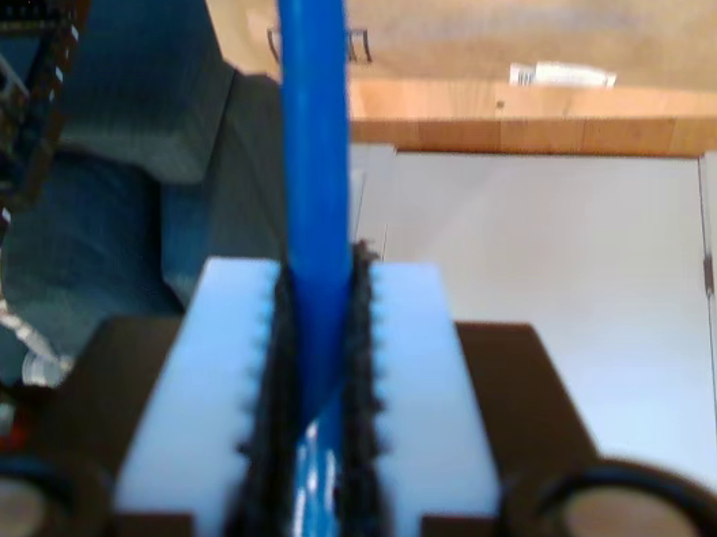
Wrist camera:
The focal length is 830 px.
measured depth of point <392, 93>	0.81 meters
estimated 3D distance, point <495, 312> to point <438, 362>	1.87 meters
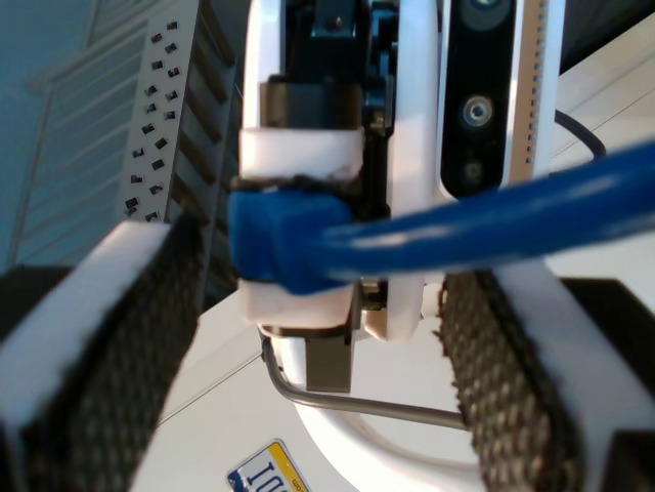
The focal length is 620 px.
measured depth of point <249, 362>	1.60 meters
estimated 3D distance, point <142, 38> to point <159, 170>	0.71 meters
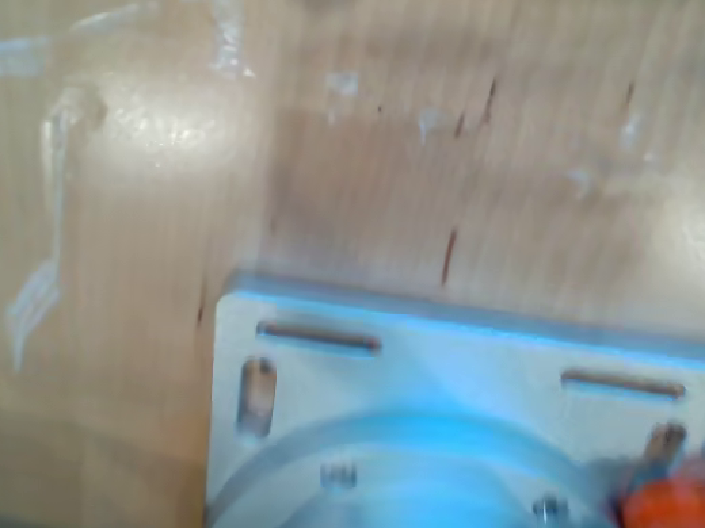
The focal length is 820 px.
measured depth of point <571, 416>	0.21 meters
estimated 3D distance, point <571, 416> to point <296, 433>	0.07 meters
